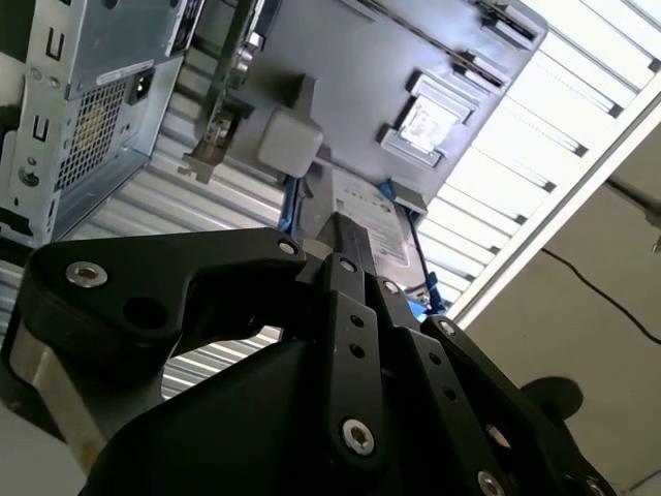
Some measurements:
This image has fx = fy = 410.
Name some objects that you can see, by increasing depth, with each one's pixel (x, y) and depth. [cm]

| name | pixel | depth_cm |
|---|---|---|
| metal computer case | [100, 75] | 19.0 |
| black cable | [436, 302] | 26.1 |
| gray computer side panel | [370, 61] | 31.4 |

